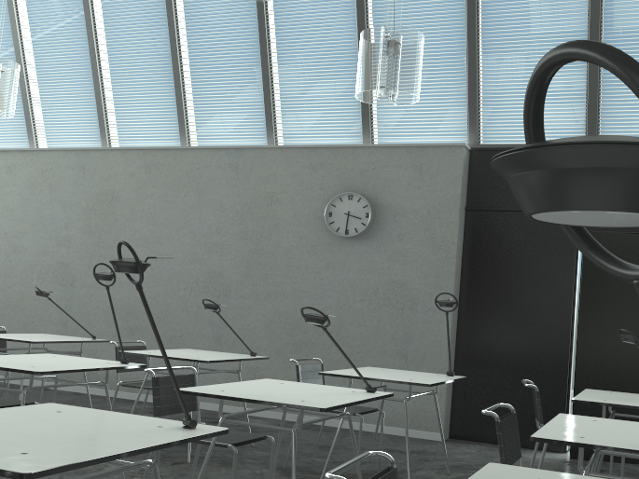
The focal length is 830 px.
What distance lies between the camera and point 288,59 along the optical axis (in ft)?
25.6

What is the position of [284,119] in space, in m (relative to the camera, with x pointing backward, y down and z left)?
(-7.97, -1.15, 0.33)

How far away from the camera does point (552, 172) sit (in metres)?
0.42

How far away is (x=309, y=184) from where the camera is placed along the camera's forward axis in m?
7.65

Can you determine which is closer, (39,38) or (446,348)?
(446,348)

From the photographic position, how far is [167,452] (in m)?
5.53

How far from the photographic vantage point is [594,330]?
21.5ft

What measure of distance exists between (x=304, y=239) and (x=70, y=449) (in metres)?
5.61

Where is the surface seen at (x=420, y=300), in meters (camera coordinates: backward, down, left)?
(-7.11, 0.52, -0.86)

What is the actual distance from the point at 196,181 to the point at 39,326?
7.67 feet

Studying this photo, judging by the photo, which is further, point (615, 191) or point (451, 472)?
point (451, 472)

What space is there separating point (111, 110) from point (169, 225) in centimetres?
155

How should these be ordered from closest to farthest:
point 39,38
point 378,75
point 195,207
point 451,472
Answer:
point 378,75 < point 451,472 < point 195,207 < point 39,38

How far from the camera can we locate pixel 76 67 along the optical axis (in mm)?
8773

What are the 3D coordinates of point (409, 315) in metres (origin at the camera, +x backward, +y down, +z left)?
(-7.13, 0.65, -0.77)

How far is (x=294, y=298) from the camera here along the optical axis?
7.56m

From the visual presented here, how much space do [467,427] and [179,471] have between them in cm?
298

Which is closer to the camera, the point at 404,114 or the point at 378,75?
the point at 378,75

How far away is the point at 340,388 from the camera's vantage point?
410cm

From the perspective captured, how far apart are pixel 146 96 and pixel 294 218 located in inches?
86.5

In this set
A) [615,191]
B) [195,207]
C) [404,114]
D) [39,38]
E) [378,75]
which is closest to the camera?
[615,191]

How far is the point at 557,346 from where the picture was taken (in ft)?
22.5

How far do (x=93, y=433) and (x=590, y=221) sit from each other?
6.70 ft
